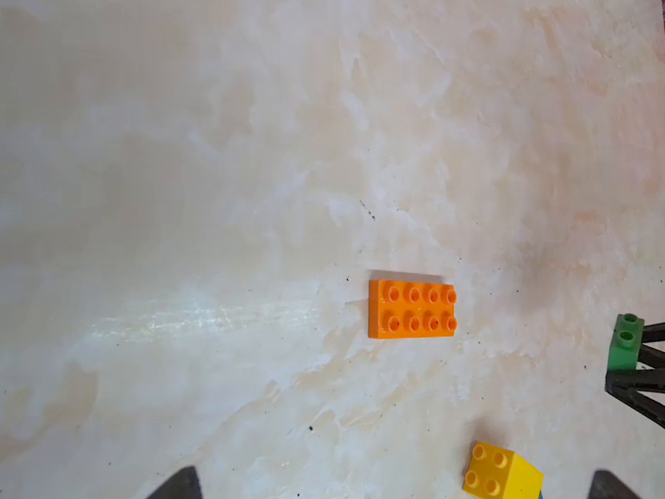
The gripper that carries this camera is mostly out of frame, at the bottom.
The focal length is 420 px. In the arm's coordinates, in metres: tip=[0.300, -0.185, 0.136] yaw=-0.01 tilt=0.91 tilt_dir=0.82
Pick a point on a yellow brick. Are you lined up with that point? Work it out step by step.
Yellow brick: pixel (503, 481)
Spot straight below the gripper: (214, 406)
Gap right in the picture ≈ 0.170 m
Gap up in the picture ≈ -0.058 m
Picture right, in the arm's axes = (cos(yaw), sin(yaw)) = (cos(-0.01), sin(-0.01)) = (1.000, -0.010)
Picture up, in the arm's axes = (-sin(yaw), cos(yaw)) = (0.010, 1.000)
Move = gap right × picture right + gap up × picture up = 0.170 × (1.000, -0.010) + (-0.058) × (0.010, 1.000) = (0.169, -0.060) m
Goal = tip + move = (0.300, -0.185) + (0.169, -0.060) = (0.469, -0.245) m
Length of the move = √(0.169² + (-0.060)²) = 0.179 m
Lined up (within 0.02 m)? 0.179 ≥ 0.02, so no
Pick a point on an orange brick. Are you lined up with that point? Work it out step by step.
Orange brick: pixel (411, 309)
Spot straight below the gripper: (214, 406)
Gap right in the picture ≈ 0.111 m
Gap up in the picture ≈ 0.042 m
Picture right, in the arm's axes = (cos(yaw), sin(yaw)) = (cos(-0.01), sin(-0.01)) = (1.000, -0.010)
Picture up, in the arm's axes = (-sin(yaw), cos(yaw)) = (0.010, 1.000)
Move = gap right × picture right + gap up × picture up = 0.111 × (1.000, -0.010) + 0.042 × (0.010, 1.000) = (0.111, 0.041) m
Goal = tip + move = (0.300, -0.185) + (0.111, 0.041) = (0.411, -0.144) m
Length of the move = √(0.111² + 0.041²) = 0.118 m
Lined up (within 0.02 m)? 0.118 ≥ 0.02, so no
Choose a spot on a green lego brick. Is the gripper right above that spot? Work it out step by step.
Green lego brick: pixel (629, 325)
Spot straight below the gripper: (214, 406)
Gap right in the picture ≈ 0.215 m
Gap up in the picture ≈ 0.032 m
Picture right, in the arm's axes = (cos(yaw), sin(yaw)) = (cos(-0.01), sin(-0.01)) = (1.000, -0.010)
Picture up, in the arm's axes = (-sin(yaw), cos(yaw)) = (0.010, 1.000)
Move = gap right × picture right + gap up × picture up = 0.215 × (1.000, -0.010) + 0.032 × (0.010, 1.000) = (0.215, 0.030) m
Goal = tip + move = (0.300, -0.185) + (0.215, 0.030) = (0.515, -0.155) m
Length of the move = √(0.215² + 0.030²) = 0.217 m
Lined up (within 0.02 m)? 0.217 ≥ 0.02, so no
